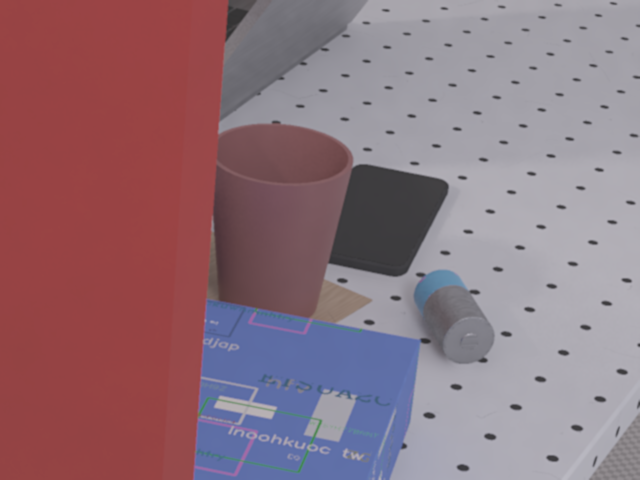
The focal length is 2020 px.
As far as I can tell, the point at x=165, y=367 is 60 cm from the camera.
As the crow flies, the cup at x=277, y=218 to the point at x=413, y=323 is 13 cm.
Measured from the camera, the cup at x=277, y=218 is 120 cm away.
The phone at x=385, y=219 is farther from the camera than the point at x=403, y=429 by 24 cm.
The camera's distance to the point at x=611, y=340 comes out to 127 cm.
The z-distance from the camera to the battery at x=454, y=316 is 121 cm.
